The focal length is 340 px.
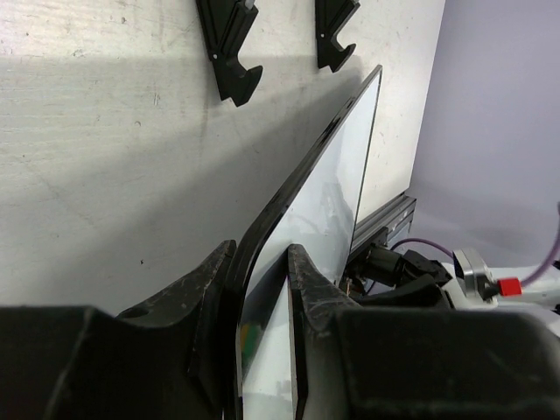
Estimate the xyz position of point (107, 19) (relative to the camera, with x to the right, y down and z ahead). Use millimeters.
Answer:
(-87, -102, 179)

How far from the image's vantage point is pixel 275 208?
0.15m

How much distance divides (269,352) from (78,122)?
0.498 feet

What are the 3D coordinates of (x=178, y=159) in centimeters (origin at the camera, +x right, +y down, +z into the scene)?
(-6.7, -3.7, 24.0)

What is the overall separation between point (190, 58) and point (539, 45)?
0.69 metres

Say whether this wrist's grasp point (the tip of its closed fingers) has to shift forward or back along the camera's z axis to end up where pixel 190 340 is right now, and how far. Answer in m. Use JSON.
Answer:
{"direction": "back", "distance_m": 0.080}

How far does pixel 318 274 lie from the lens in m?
0.11

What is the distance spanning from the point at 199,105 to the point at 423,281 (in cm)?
33.2

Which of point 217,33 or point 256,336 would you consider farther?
point 217,33

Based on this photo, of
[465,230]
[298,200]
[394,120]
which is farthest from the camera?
[465,230]

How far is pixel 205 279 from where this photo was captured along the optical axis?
100mm

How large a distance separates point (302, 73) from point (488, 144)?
56.3cm

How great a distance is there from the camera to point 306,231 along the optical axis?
19.3cm

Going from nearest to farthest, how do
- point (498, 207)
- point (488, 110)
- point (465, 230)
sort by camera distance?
point (488, 110) < point (498, 207) < point (465, 230)

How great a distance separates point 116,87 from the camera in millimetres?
192

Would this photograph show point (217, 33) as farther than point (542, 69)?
No

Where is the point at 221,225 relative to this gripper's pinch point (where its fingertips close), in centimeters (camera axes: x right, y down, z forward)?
(-3.9, -0.6, 14.7)

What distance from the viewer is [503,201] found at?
0.72 metres

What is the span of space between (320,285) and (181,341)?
4.5cm

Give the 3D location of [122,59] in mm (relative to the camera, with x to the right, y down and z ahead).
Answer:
(-84, -86, 191)

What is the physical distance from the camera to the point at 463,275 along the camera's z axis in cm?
35.5

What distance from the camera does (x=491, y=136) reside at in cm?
69.9

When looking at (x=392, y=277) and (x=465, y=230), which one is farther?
(x=465, y=230)

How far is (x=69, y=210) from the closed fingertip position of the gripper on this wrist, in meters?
0.12

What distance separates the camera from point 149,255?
242mm

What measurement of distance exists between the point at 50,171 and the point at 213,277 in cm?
12.9

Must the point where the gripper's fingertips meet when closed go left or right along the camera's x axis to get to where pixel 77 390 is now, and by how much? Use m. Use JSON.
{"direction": "left", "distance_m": 0.016}
